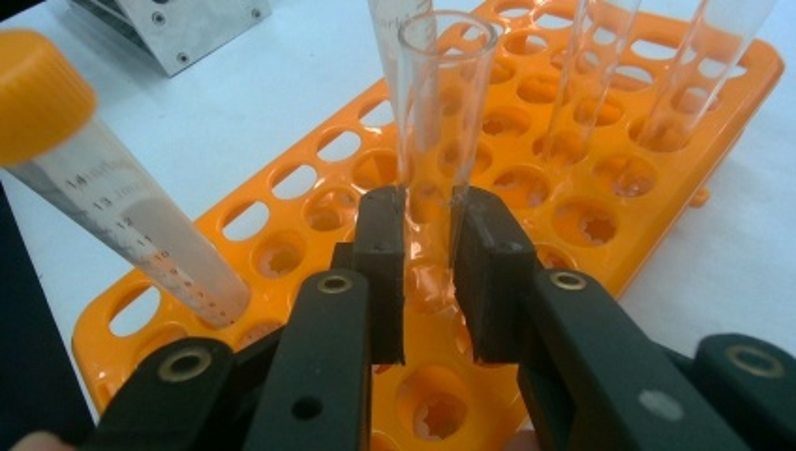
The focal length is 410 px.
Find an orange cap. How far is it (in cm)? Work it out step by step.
Position in the image: (47, 98)
Endpoints: (47, 40), (47, 149)
Apparent span = 149 - 40 = 109 px
Real span ≈ 1.7 cm
Distance from the camera = focal length × real span / apparent span = 410 × 1.7 / 109 = 6.4 cm
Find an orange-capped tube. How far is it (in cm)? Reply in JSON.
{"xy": [68, 156], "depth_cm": 6.8}
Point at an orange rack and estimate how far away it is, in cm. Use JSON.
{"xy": [449, 406], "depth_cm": 10.5}
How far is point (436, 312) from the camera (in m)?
0.10
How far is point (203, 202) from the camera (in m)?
0.23
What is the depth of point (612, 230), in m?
0.12
